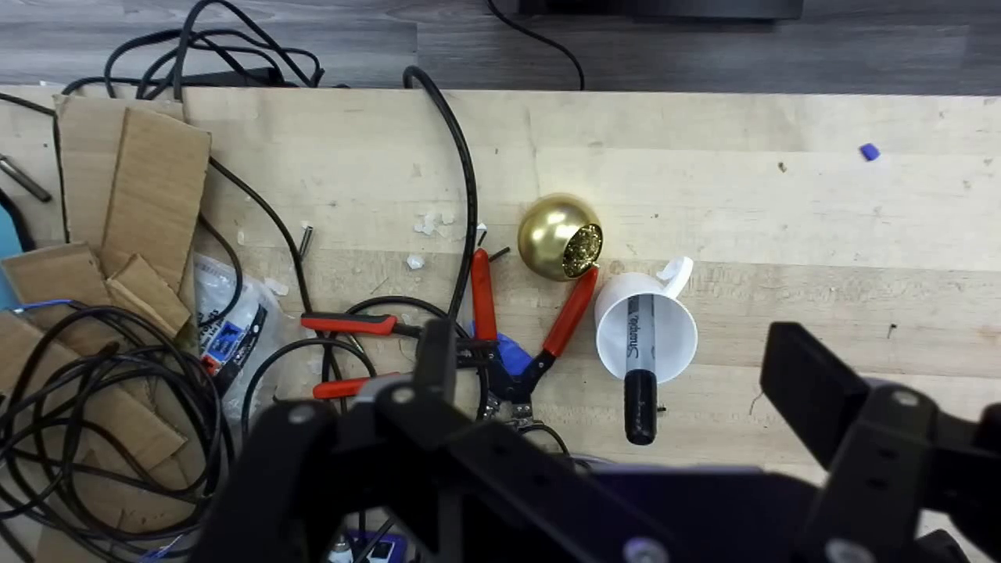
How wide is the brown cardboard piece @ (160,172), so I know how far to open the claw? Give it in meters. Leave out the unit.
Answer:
0.072
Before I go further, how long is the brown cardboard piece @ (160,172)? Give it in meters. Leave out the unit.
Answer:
0.120
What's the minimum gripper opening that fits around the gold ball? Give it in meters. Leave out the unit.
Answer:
0.066
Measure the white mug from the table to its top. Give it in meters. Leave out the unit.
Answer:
0.082
